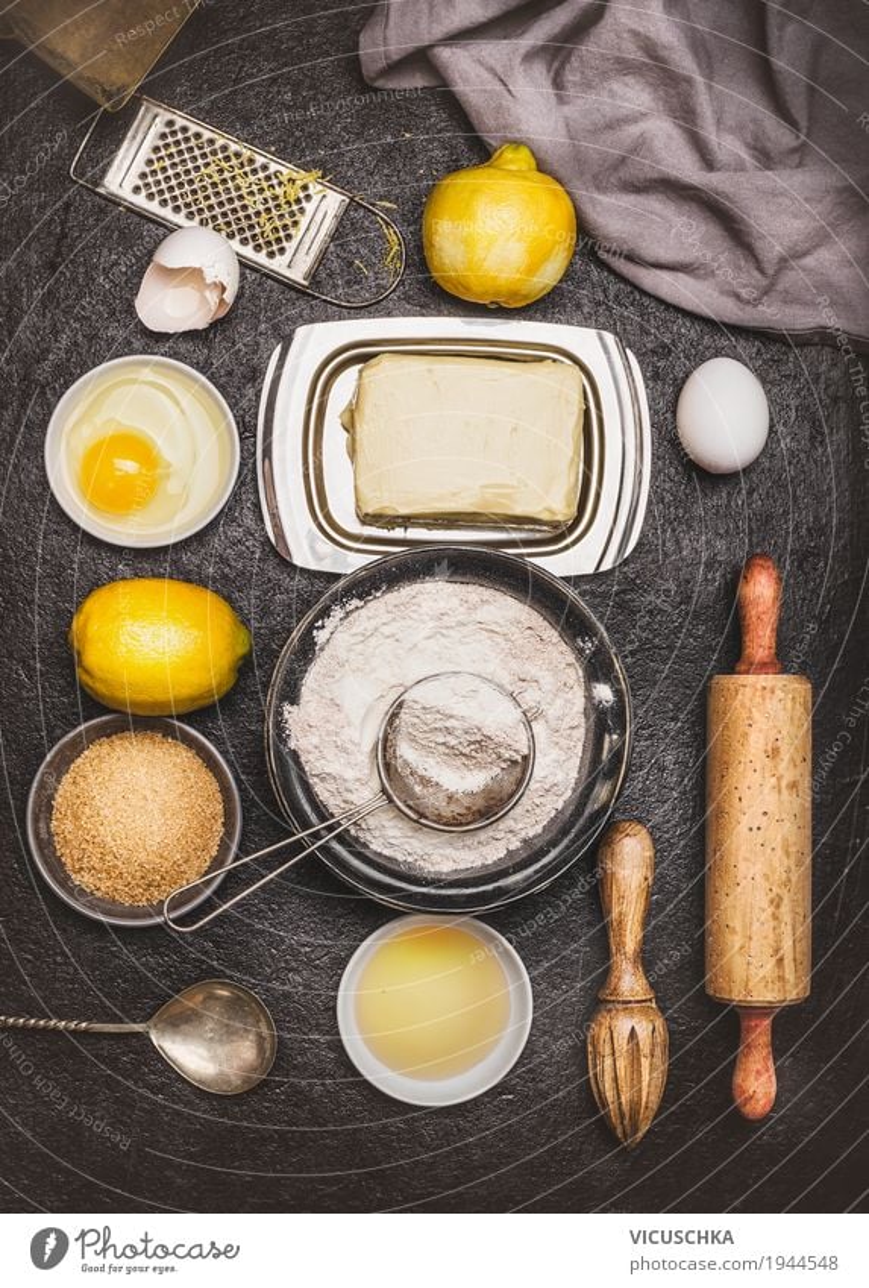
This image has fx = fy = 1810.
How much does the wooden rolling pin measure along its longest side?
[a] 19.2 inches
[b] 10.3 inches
b

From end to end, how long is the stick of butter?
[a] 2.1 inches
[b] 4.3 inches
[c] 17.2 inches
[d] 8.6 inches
b

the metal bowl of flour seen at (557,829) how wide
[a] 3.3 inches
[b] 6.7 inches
b

